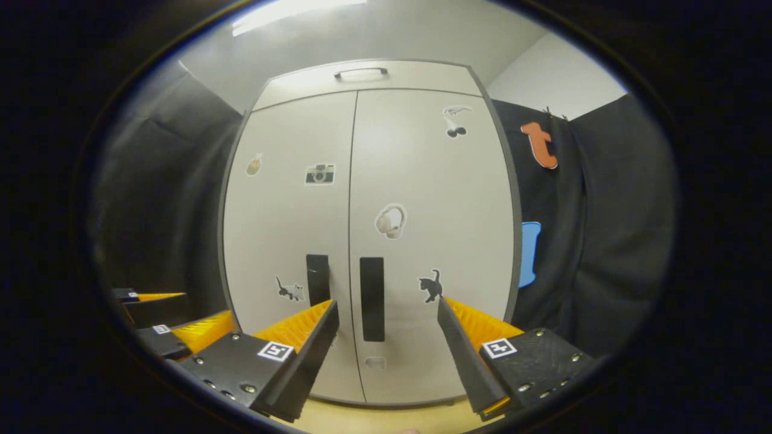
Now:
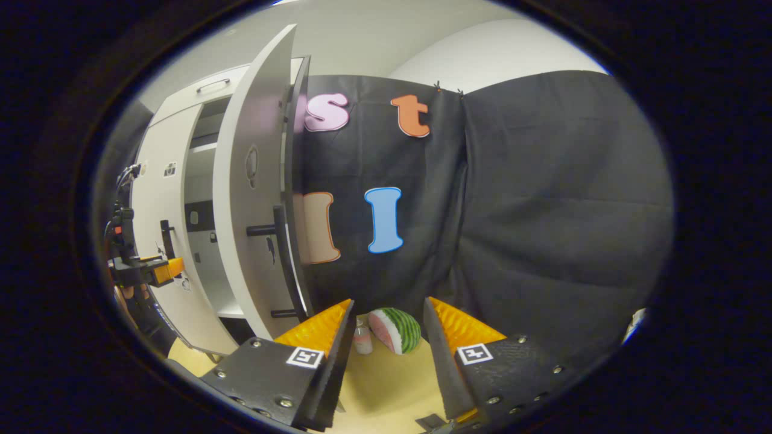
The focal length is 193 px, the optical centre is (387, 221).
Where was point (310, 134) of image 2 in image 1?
hidden
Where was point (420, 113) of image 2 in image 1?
[546, 143]
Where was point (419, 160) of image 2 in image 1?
[553, 193]
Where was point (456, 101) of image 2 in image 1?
[566, 129]
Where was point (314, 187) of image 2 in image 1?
hidden
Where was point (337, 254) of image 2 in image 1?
hidden
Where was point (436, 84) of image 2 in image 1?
[546, 110]
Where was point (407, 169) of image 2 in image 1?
[545, 202]
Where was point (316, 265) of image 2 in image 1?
hidden
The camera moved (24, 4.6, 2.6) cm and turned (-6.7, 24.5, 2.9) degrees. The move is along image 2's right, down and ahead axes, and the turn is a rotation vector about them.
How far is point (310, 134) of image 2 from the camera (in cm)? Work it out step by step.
Same point in image 1: hidden, so can't triangulate
Estimated depth ≈ 59.6 cm
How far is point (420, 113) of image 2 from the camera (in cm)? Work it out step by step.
Same point in image 1: (546, 143)
Lens distortion: too large to triangulate
Estimated depth ≈ 70.9 cm
